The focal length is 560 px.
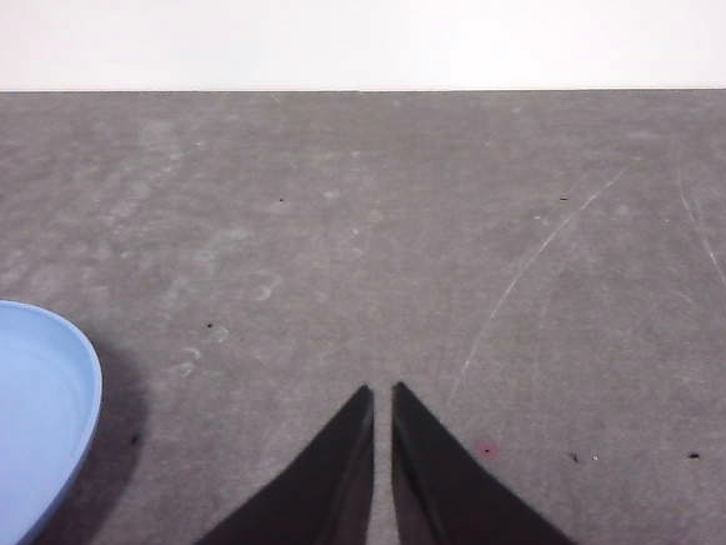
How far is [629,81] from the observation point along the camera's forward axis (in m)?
0.662

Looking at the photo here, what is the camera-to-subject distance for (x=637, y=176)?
47.9cm

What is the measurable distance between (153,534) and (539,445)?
0.540ft

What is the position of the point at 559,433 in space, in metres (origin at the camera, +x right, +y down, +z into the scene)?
(0.090, 0.074, 0.258)

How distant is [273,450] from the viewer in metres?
0.254

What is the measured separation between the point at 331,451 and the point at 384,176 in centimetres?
41.2

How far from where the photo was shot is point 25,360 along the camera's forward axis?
0.291 m

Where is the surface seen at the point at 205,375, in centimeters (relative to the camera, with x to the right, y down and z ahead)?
(-8.1, 5.3, 29.3)

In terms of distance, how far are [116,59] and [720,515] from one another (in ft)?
2.343

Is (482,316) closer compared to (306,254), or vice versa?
(482,316)

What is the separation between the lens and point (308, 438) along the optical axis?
25.8 centimetres

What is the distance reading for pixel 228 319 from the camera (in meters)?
0.330

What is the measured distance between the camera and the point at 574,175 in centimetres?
48.4

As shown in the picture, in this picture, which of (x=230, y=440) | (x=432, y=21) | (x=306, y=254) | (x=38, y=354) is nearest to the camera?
(x=230, y=440)

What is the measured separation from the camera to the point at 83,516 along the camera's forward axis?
0.751ft

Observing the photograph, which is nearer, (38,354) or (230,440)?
(230,440)

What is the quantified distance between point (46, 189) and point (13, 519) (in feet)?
1.057

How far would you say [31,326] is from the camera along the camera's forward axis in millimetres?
295

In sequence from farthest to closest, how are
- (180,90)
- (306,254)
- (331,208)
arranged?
(180,90)
(331,208)
(306,254)

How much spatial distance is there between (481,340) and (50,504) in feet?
0.692

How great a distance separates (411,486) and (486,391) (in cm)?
19.6

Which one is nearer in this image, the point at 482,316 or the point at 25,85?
the point at 482,316

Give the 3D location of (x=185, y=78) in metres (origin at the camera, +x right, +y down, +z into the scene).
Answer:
(-0.212, -0.232, 0.681)
